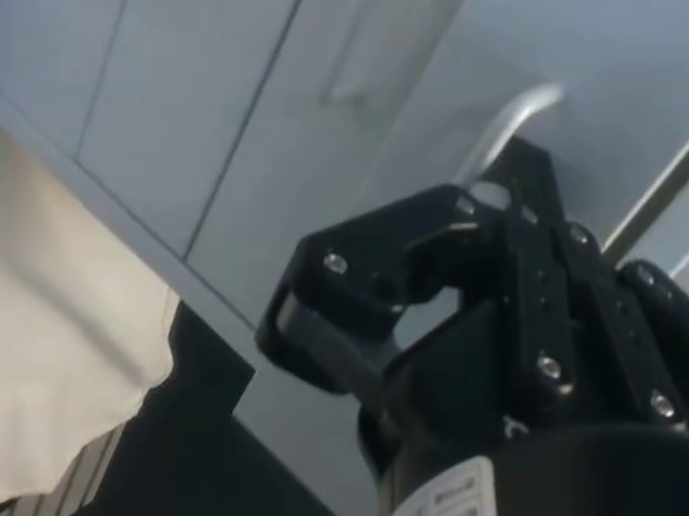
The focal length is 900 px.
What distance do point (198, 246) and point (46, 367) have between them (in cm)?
41.9

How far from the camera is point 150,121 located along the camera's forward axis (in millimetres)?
410

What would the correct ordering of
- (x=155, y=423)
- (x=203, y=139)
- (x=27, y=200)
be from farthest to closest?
(x=155, y=423), (x=27, y=200), (x=203, y=139)

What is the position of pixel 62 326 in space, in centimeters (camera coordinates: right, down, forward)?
(-22.9, 5.6, 75.0)

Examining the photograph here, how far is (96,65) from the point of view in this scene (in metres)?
0.418

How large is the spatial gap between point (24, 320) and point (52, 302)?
24 mm

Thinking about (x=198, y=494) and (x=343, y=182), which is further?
(x=198, y=494)

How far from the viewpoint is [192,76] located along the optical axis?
386mm

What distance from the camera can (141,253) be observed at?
442 millimetres

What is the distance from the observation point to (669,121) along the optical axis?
248mm

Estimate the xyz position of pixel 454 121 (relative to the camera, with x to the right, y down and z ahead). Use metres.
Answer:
(0.034, -0.042, 0.282)

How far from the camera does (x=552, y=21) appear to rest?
0.258 meters

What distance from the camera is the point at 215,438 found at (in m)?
1.142

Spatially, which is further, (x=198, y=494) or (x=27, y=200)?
(x=198, y=494)

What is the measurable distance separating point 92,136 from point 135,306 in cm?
39.1

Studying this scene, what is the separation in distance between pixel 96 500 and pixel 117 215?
2.500ft

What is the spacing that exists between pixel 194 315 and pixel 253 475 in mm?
273

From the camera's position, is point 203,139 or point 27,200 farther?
point 27,200

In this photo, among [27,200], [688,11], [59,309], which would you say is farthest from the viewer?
[59,309]

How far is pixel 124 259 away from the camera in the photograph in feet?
2.424

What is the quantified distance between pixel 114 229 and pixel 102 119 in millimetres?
54

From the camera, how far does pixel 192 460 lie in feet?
3.706

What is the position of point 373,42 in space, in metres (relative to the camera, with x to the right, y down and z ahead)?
(0.010, -0.077, 0.327)
